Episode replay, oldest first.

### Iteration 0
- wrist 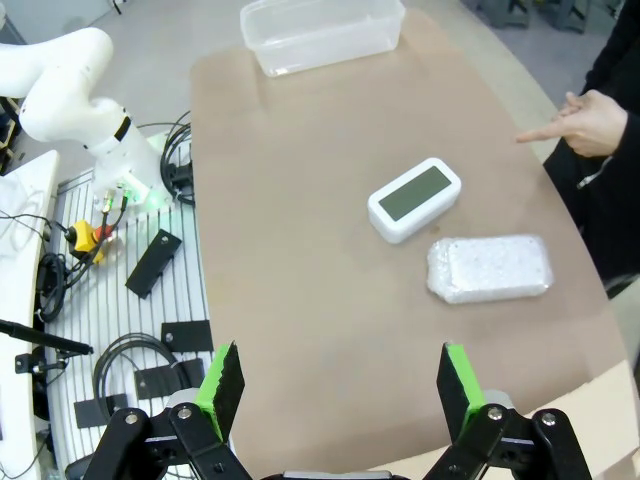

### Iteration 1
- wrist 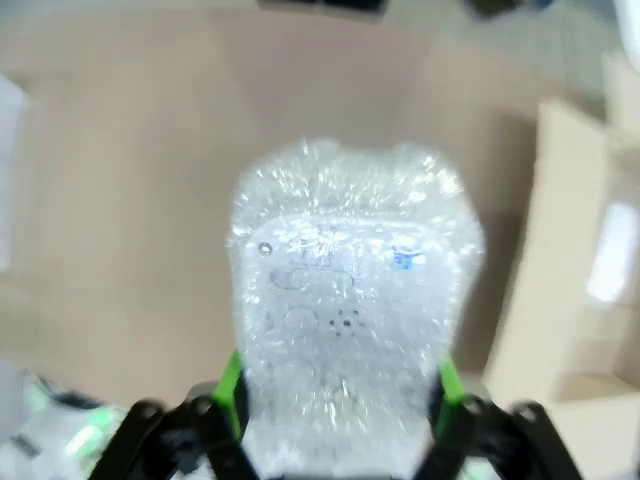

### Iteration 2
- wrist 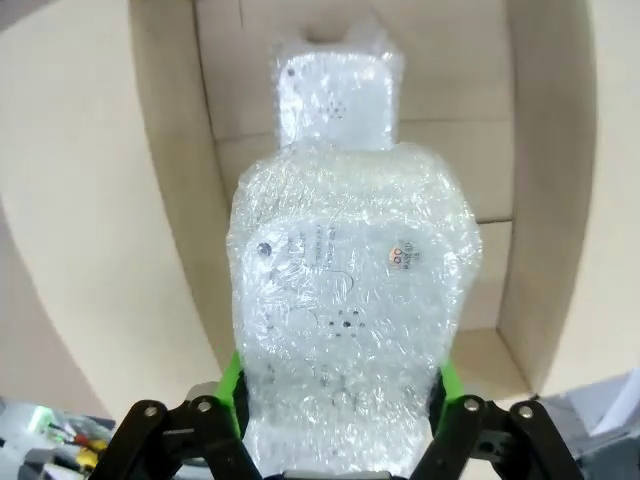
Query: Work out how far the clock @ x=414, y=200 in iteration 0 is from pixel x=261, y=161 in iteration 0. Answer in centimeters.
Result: Around 27.6 centimetres.
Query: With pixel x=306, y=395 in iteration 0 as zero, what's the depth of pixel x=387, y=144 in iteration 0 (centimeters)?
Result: Around 14.0 centimetres.
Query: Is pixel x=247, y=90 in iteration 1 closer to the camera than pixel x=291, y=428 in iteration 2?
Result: No.
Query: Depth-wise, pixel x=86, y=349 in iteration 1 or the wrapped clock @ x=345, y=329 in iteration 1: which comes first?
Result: The wrapped clock @ x=345, y=329 in iteration 1.
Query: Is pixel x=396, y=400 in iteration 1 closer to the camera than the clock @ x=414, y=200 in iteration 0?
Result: Yes.
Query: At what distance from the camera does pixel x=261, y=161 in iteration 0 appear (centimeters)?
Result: Around 61.5 centimetres.
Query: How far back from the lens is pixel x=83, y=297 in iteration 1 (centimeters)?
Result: Around 44.5 centimetres.
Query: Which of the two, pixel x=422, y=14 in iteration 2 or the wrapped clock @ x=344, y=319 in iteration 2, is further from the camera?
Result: Pixel x=422, y=14 in iteration 2.
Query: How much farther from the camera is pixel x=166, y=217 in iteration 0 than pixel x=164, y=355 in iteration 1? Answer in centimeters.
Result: 31.8 centimetres.
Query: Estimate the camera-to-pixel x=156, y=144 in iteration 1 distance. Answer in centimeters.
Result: Around 42.4 centimetres.
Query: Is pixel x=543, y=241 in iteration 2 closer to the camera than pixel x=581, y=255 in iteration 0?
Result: Yes.
